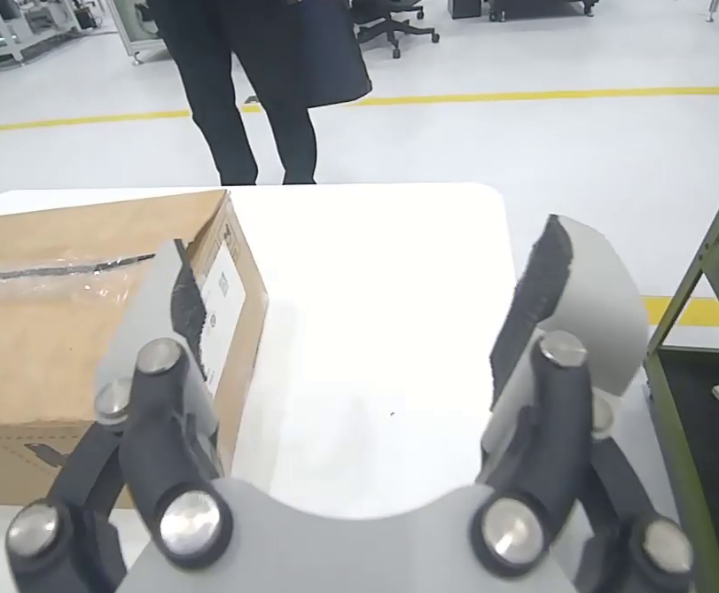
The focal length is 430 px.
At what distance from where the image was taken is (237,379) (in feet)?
1.37

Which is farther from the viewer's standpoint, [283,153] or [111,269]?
[283,153]

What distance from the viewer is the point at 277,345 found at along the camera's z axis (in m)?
0.49

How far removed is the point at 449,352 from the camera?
453 mm

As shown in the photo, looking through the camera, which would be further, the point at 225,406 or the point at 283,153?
the point at 283,153

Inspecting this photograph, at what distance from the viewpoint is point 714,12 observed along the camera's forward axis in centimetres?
256.6

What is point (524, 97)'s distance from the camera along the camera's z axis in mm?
2055

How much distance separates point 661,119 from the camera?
177.2 centimetres

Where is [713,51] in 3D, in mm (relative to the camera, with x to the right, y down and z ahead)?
(2074, -1406, 2183)

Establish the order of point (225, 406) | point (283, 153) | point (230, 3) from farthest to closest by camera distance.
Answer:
point (283, 153) → point (230, 3) → point (225, 406)

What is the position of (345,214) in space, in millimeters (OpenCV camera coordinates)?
(-27, -121, 627)

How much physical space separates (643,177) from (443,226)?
4.549ft

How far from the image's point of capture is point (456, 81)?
7.430 feet

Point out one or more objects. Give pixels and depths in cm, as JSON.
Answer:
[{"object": "box", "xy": [14, 328], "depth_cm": 30.9}]

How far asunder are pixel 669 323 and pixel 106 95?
3.42 metres

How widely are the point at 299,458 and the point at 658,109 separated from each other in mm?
2276

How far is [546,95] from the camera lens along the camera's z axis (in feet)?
6.69

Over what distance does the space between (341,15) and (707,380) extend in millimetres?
1298
